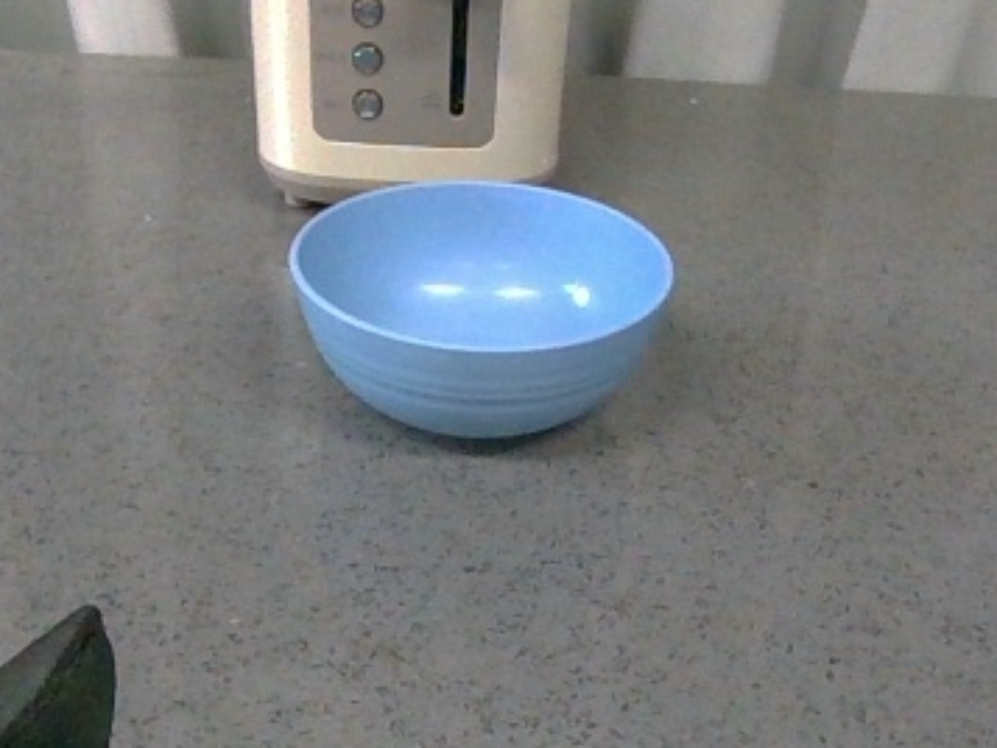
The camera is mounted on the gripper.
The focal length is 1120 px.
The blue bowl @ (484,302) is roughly 117 millimeters across.
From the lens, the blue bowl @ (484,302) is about 454 millimeters away.
